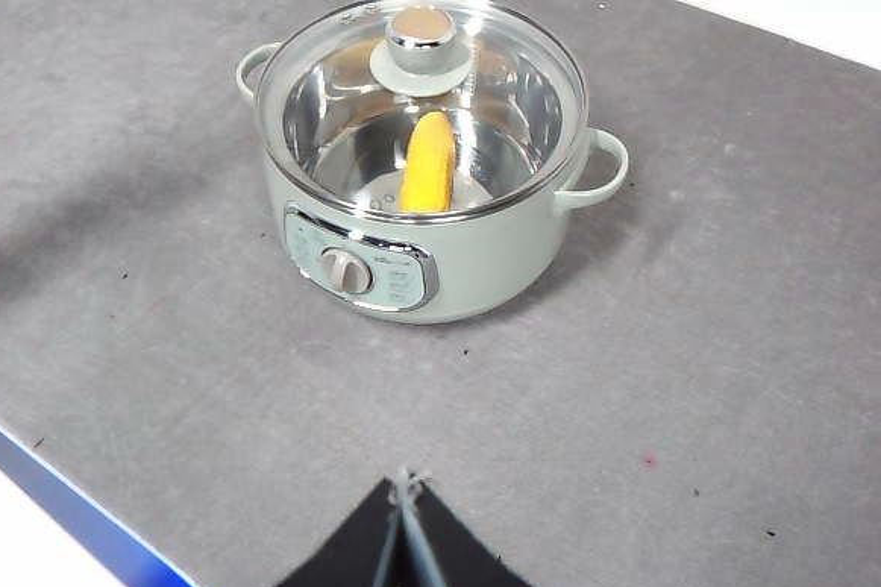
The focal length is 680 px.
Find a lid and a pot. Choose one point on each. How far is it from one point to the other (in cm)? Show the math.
Lid: at (422, 91), depth ≈ 45.9 cm
Pot: at (472, 258), depth ≈ 46.9 cm
Gap in the image plane ≈ 11.6 cm
Depth gap = 46.9 - 45.9 = 1.0 cm
Straight-line distance = sqrt(gap in the image plane^2 + depth gap^2) = sqrt(11.6^2 + 1.0^2) = 11.6 cm
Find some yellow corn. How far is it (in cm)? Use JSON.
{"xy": [426, 161], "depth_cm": 54.8}
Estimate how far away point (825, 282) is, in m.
0.57
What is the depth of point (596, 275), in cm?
57.7
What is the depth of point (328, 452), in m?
0.50
